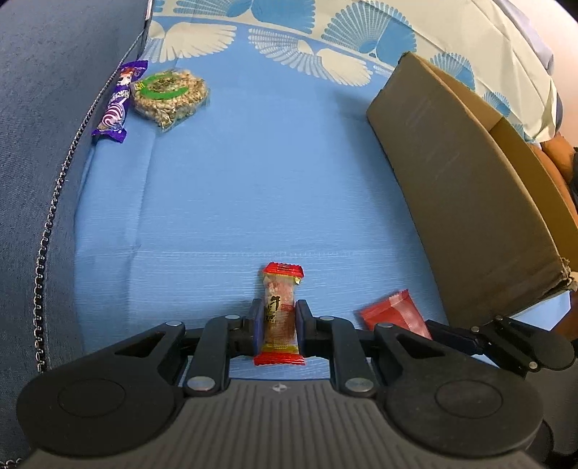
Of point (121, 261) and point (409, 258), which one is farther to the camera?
point (409, 258)

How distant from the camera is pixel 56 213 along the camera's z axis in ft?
0.436

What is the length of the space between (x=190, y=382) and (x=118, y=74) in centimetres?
34.4

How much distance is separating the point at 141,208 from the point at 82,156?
3.28 inches

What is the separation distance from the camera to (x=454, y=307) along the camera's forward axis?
0.218 meters

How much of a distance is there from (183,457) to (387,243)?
25.0cm

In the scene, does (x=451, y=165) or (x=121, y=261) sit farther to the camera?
(x=451, y=165)

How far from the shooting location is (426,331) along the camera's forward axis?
0.186 m

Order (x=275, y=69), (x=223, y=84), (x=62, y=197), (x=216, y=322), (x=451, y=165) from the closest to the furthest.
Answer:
1. (x=216, y=322)
2. (x=62, y=197)
3. (x=451, y=165)
4. (x=223, y=84)
5. (x=275, y=69)

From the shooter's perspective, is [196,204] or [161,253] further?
[196,204]

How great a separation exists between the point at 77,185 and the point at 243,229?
0.496ft

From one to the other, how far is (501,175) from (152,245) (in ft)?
0.947

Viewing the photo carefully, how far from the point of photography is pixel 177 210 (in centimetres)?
19.9

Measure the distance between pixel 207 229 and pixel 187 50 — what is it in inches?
14.37

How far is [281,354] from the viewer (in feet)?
0.475

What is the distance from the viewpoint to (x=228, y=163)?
0.241m

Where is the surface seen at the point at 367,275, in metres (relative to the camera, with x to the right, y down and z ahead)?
(0.073, 0.030, 0.221)

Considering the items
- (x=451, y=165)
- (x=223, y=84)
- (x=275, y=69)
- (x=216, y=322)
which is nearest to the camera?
(x=216, y=322)

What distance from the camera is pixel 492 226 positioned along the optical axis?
0.595ft

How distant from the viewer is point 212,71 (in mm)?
330

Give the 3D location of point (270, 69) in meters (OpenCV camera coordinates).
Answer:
(-0.020, -0.282, 0.377)

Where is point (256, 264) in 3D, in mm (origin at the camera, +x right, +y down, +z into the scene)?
(-19, 18, 196)

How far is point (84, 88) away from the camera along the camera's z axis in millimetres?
155
